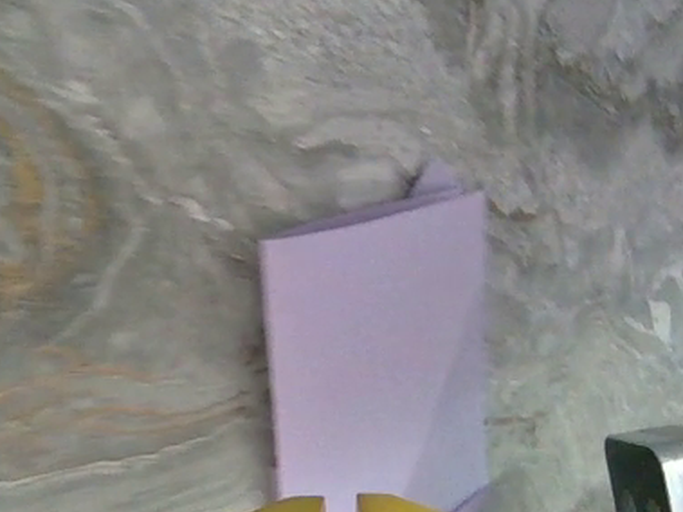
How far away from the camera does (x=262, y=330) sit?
168 mm

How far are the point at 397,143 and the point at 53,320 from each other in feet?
0.355

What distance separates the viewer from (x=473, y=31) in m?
0.225

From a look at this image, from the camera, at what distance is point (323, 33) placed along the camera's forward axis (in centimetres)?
17.7

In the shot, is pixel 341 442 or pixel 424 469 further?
pixel 424 469

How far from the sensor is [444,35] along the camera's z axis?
21.5cm

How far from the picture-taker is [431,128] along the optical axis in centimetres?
21.2

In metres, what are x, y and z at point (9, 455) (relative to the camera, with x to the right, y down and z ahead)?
(-0.060, 0.036, 0.125)

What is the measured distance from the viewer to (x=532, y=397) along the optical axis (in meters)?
0.265

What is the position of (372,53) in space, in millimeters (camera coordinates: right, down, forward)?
(8, -54, 191)

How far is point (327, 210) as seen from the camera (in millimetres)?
181

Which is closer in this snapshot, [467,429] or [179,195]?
[179,195]

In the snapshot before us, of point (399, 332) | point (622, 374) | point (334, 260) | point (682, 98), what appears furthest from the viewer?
point (682, 98)

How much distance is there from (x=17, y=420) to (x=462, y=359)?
14.2 cm

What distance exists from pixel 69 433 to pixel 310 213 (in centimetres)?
7.7

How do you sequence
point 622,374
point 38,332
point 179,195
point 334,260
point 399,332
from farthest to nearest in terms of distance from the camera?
point 622,374 > point 399,332 > point 334,260 > point 179,195 > point 38,332

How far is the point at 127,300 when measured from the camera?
141mm

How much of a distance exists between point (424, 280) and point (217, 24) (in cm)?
9.6

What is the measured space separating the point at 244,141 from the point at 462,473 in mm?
136

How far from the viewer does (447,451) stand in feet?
0.739

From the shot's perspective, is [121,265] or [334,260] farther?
[334,260]

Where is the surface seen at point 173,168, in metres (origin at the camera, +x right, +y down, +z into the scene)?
(-0.035, -0.018, 0.148)

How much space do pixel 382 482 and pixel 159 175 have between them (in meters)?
0.111
